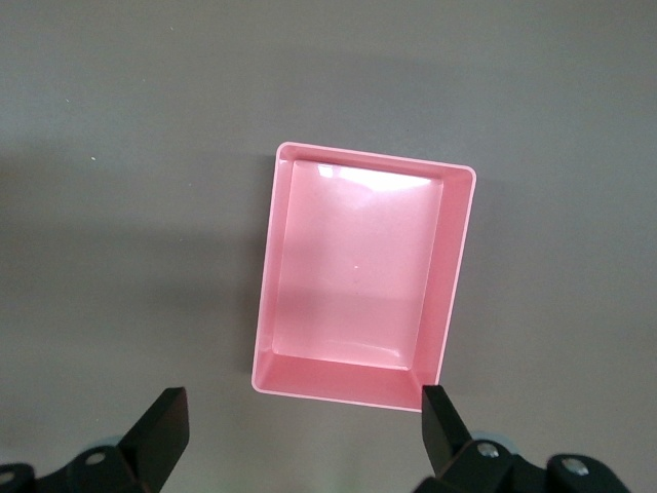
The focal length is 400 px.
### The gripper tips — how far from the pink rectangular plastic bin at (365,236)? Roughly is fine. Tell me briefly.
0.43m away.

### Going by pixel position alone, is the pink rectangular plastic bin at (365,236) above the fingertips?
Yes.

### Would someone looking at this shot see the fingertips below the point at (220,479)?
No.

